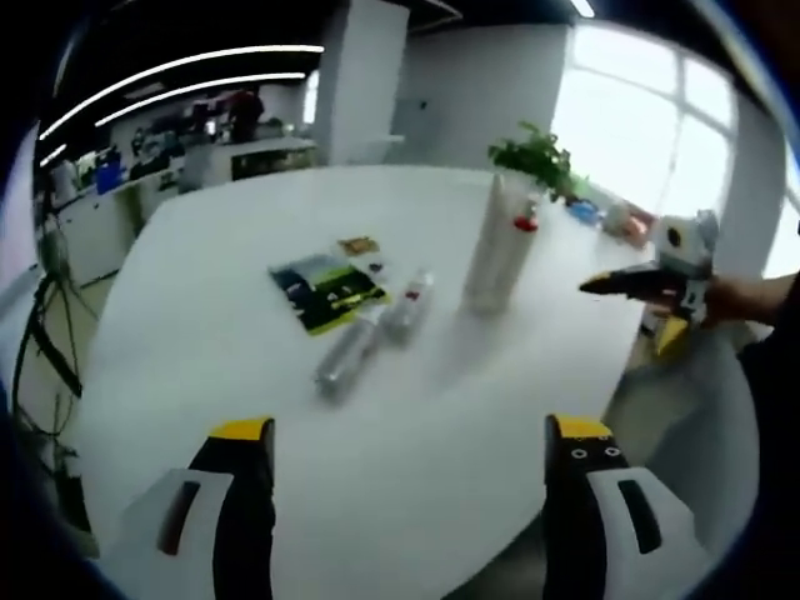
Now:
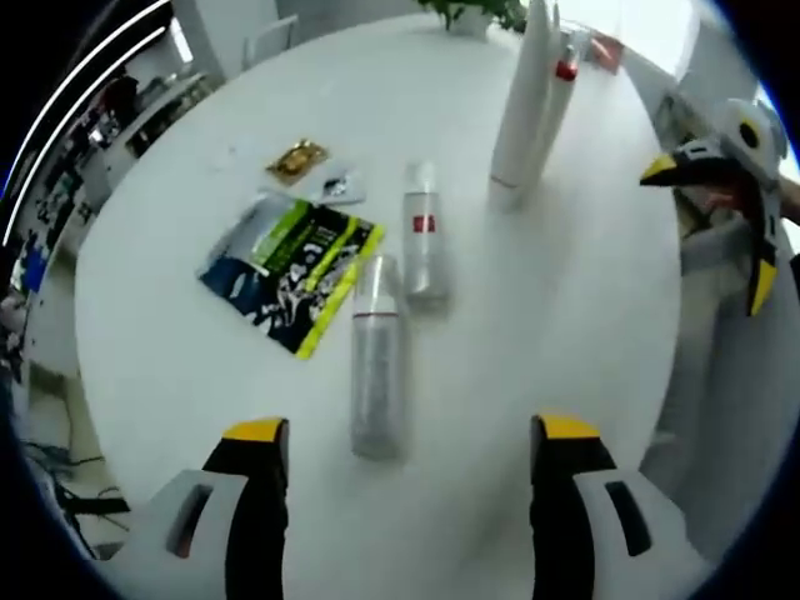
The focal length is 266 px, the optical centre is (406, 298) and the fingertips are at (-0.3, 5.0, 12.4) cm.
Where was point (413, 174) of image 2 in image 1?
[421, 274]
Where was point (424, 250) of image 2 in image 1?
[406, 306]
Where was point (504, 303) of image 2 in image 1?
[444, 356]
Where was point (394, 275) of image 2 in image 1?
[384, 316]
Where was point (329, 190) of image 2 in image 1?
[371, 269]
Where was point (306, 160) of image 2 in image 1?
[366, 247]
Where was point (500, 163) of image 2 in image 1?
[470, 277]
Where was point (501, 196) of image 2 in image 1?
[468, 300]
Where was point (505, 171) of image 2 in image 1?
[471, 283]
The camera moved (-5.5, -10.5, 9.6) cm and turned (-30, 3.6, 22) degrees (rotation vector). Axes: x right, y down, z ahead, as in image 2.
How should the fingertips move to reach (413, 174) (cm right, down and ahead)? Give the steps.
Match in image 1: (421, 274)
Lens distortion: too large to triangulate
Depth ≈ 20.2 cm
Right of the camera ≈ 0.6 cm
Down from the camera ≈ -10.2 cm
Offset = (right, down, depth) − fingertips = (0.6, -10.2, 20.2) − (-0.3, 5.0, 12.4) = (0.9, -15.2, 7.8) cm
Between the fingers? no
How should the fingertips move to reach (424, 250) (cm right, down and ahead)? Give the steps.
Match in image 1: (406, 306)
Lens distortion: small
Corrected for the turn = (406, 306) rotated by (30, -3.6, -22) degrees = (362, 162)
Shift in y = 162 − 250 = -88 px
Pixels from centre = 162 − 298 = -136 px
Depth = (focal length × move down − pixels from centre × move ahead) ÷ shift = (266 × (-10.5) − (-136) × 9.6) ÷ (-88) = (-2793 − (-1305.6)) ÷ (-88) = -1487.4 ÷ (-88) = 16.9 cm
Right of the camera = (x − centre x) × depth ÷ focal length = (424 − 406) × 16.9 ÷ 266 = 1.1 cm
Down from the camera = (y − centre y) × depth ÷ focal length = (250 − 298) × 16.9 ÷ 266 = -3.0 cm
Offset = (right, down, depth) − fingertips = (1.1, -3.0, 16.9) − (-0.3, 5.0, 12.4) = (1.4, -8.0, 4.5) cm
Between the fingers? no
